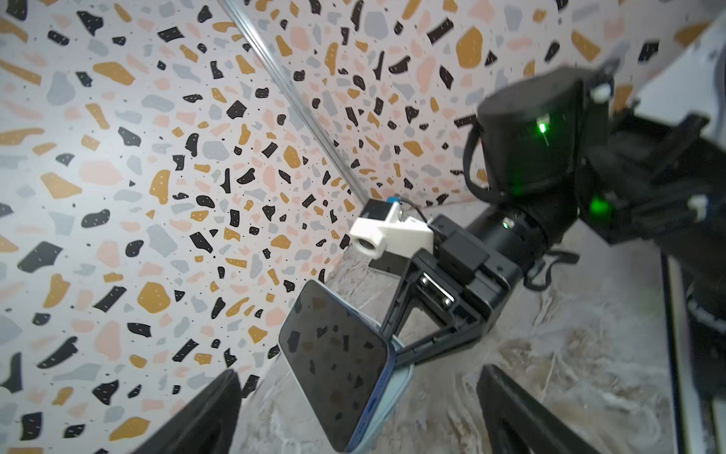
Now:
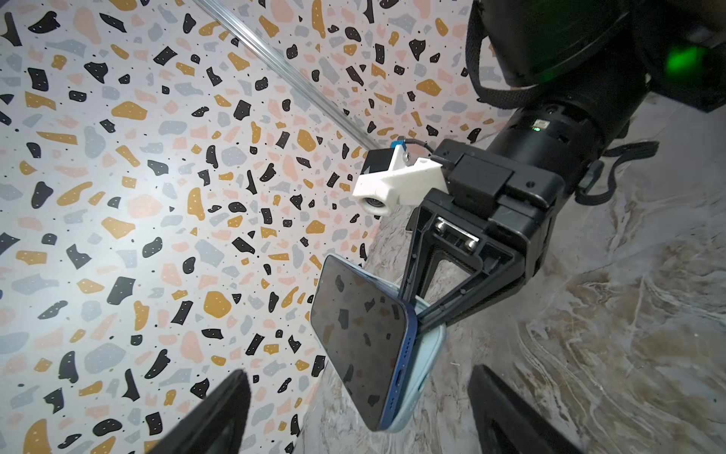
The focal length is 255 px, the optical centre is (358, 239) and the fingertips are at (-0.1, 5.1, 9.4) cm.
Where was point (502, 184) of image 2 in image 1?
[480, 263]
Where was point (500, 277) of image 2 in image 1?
[465, 334]
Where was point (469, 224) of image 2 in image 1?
[448, 286]
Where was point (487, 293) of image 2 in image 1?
[451, 345]
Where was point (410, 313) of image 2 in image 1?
[391, 350]
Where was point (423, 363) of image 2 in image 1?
[391, 396]
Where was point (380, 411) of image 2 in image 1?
[350, 433]
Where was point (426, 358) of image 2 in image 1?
[394, 392]
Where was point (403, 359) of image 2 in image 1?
[378, 389]
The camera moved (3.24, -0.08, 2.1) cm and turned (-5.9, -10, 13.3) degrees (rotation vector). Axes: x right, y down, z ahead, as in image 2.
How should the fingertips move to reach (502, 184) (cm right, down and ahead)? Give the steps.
Same point in image 1: (480, 263)
Lens distortion: small
Corrected for the turn = (480, 263) rotated by (5.9, 10, -13.3) degrees = (540, 201)
Disparity in x = 540 − 502 = 38 px
Pixels from centre = 540 − 358 = 182 px
Depth = (focal length × move right − pixels from centre × move ahead) ÷ disparity = (255 × 3.24 − 182 × 2.1) ÷ 38 = (826.2 − 382.2) ÷ 38 = 444 ÷ 38 = 11.7 cm
Right of the camera ≈ 6.6 cm
Down from the camera ≈ -2.3 cm
From the fingertips = (right, down, depth) − fingertips = (6.6, -2.3, 11.7) − (-0.1, 5.1, 9.4) = (6.7, -7.4, 2.3) cm
Is that point where the fingertips would close? no
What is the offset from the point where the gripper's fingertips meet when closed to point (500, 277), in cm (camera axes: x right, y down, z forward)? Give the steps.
Same point in image 1: (465, 334)
Lens distortion: small
Corrected for the turn = (465, 334) rotated by (5.9, 10, -13.3) degrees = (536, 279)
Disparity in x = 536 − 500 = 36 px
Pixels from centre = 536 − 358 = 178 px
Depth = (focal length × move right − pixels from centre × move ahead) ÷ disparity = (255 × 3.24 − 178 × 2.1) ÷ 36 = (826.2 − 373.8) ÷ 36 = 452.4 ÷ 36 = 12.6 cm
Right of the camera = (x − centre x) × depth ÷ focal length = (500 − 358) × 12.6 ÷ 255 = 7.0 cm
Down from the camera = (y − centre y) × depth ÷ focal length = (277 − 239) × 12.6 ÷ 255 = 1.9 cm
From the fingertips = (right, down, depth) − fingertips = (7.0, 1.9, 12.6) − (-0.1, 5.1, 9.4) = (7.1, -3.2, 3.2) cm
Is that point where the fingertips would close? no
